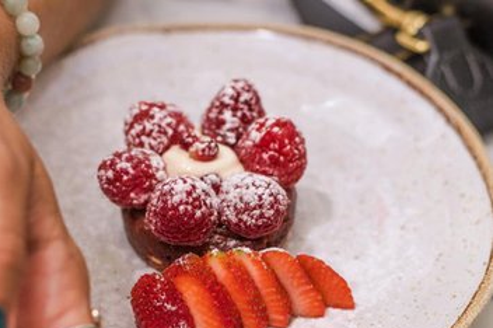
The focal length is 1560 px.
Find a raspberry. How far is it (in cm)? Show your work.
Location: (182, 210)
Edge pixels: (146, 222), (216, 201)
Size in pixels = √((216 - 146)² + (222 - 201)²) = 73 px
Physical size ≈ 2.3 cm
Distance = focal length × physical size / size in pixels = 1560 × 2.3 / 73 = 49.2 cm
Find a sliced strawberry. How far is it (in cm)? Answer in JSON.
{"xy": [240, 290], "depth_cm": 48.2}
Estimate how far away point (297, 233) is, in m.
0.539
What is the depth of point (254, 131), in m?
0.523
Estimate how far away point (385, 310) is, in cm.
49.4
